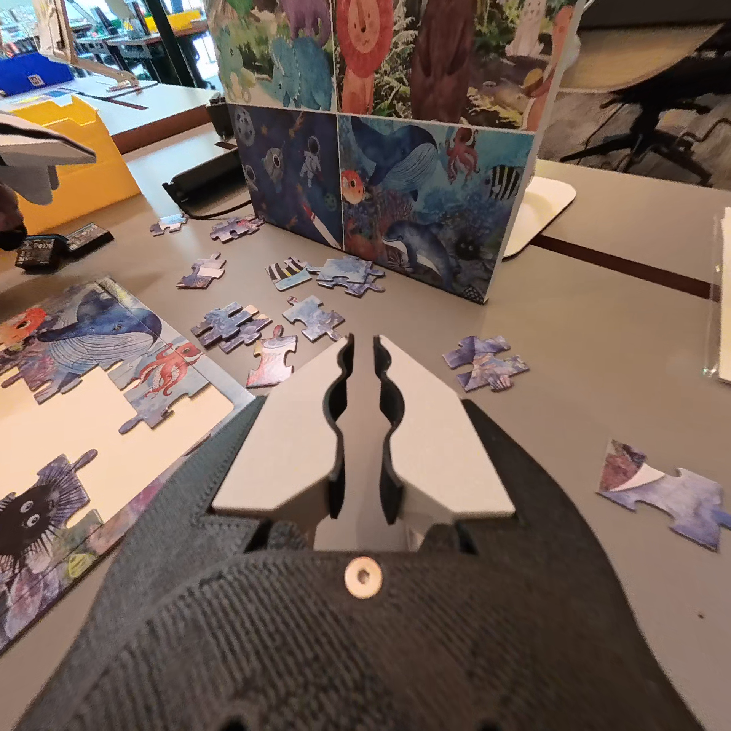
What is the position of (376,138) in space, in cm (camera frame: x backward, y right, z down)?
(-22.7, 0.8, -16.8)

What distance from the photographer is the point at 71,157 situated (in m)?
0.285

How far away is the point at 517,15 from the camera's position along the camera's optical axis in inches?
5.80

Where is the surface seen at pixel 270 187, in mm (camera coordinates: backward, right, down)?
(-332, -103, -193)

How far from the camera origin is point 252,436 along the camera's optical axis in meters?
0.080

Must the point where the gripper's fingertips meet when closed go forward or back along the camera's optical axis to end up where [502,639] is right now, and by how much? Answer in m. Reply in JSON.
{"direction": "back", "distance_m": 0.109}

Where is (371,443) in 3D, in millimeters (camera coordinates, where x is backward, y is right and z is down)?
(-186, 3, 47)

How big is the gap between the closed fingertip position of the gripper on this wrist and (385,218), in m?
0.155

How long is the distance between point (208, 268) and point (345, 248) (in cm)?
14.7

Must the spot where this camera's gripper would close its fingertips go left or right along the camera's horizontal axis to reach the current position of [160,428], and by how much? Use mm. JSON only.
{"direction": "left", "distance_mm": 140}

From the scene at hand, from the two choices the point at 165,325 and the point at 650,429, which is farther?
the point at 165,325

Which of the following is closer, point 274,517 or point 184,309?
point 274,517

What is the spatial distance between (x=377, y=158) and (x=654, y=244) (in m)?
0.248

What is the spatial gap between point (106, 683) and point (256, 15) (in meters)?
0.368

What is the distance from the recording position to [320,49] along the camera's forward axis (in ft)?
0.715

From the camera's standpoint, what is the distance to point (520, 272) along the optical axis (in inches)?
10.41

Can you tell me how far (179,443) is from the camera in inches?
7.92

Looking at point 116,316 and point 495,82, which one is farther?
point 116,316

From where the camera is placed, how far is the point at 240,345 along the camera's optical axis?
25.2cm

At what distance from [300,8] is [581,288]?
286mm

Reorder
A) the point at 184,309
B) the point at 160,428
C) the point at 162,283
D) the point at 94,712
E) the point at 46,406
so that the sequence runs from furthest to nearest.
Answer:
the point at 162,283, the point at 184,309, the point at 46,406, the point at 160,428, the point at 94,712

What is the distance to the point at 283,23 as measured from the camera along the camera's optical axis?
224 mm

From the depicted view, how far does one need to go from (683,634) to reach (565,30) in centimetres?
26.2

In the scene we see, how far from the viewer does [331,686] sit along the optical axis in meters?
0.039

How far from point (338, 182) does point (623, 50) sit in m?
0.193

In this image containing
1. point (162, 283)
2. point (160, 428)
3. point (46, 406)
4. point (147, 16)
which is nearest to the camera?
point (160, 428)

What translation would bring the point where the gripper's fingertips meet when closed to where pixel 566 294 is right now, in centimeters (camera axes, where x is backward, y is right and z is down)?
(-8.9, 15.8, -4.2)
